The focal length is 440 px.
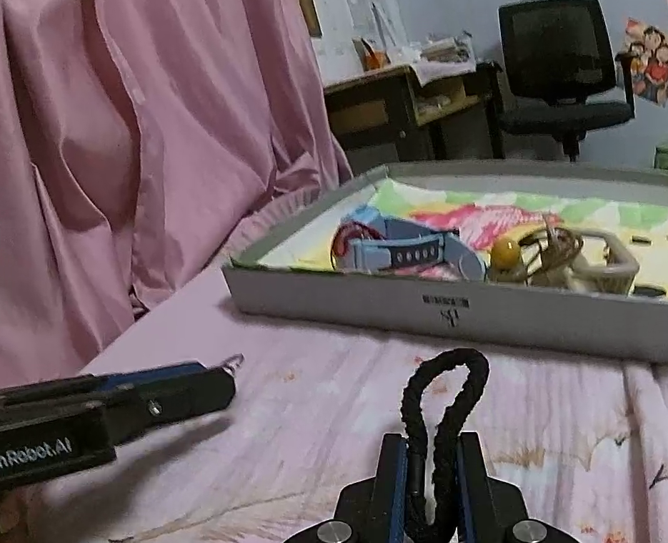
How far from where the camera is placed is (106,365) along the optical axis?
0.291 m

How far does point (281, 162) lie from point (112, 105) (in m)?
0.484

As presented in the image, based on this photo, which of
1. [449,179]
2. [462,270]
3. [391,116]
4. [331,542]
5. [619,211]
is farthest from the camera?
[391,116]

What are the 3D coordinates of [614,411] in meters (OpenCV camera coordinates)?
(0.106, 0.051, 0.136)

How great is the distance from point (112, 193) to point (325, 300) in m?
0.489

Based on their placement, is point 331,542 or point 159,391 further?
point 159,391

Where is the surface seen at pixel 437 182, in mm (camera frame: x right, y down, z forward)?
(101, -91, 428)

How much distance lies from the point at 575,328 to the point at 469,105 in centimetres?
142.2

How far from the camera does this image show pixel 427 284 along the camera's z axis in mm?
200

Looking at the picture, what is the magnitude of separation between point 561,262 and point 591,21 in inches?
69.46

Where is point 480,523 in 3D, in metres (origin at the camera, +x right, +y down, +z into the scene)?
(0.025, 0.045, 0.066)

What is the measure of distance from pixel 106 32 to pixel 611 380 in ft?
2.256

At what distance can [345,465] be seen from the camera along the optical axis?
0.148m

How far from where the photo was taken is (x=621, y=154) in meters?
1.620

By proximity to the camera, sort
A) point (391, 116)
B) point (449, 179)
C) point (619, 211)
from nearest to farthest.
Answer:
point (619, 211)
point (449, 179)
point (391, 116)

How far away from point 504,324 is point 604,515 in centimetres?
10.1

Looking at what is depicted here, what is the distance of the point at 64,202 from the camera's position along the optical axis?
0.520 meters

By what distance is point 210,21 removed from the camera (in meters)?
0.792

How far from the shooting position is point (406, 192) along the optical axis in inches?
17.15

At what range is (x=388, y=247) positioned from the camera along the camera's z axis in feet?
0.882

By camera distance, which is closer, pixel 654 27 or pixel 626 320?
pixel 626 320

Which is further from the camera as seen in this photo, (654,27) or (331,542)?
(654,27)

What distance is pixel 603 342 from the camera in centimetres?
16.1
